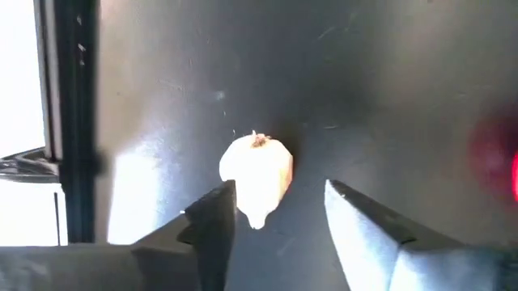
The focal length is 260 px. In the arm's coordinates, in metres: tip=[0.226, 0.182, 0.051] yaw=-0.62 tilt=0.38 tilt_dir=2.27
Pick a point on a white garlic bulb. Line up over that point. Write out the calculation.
White garlic bulb: at (256, 175)
Spot straight below the gripper: (311, 155)
Error right in the picture ≈ -0.023 m
Error up in the picture ≈ -0.004 m
Picture right, in the arm's axes = (cos(yaw), sin(yaw)) = (cos(-0.62), sin(-0.62)) = (0.814, -0.581)
Picture up, in the arm's axes = (-sin(yaw), cos(yaw)) = (0.581, 0.814)
Move = error right × picture right + error up × picture up = -0.023 × (0.814, -0.581) + (-0.004) × (0.581, 0.814) = (-0.021, 0.010) m
Target = tip + move = (0.226, 0.182) + (-0.021, 0.010) = (0.205, 0.192) m
Length of the move = √((-0.021)² + 0.010²) = 0.023 m
Lined up before the move (within 0.02 m)? 0.023 ≥ 0.02, so no
